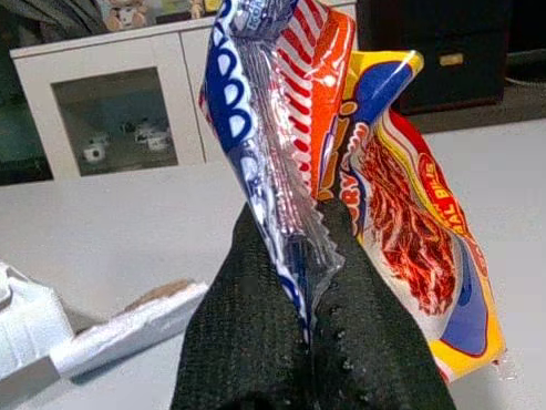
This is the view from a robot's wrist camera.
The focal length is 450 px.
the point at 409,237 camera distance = 14.4 centimetres
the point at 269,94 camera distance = 9.1 centimetres
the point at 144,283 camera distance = 34.7 centimetres
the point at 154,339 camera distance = 28.1 centimetres
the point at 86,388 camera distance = 25.1 centimetres
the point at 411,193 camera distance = 15.3 centimetres
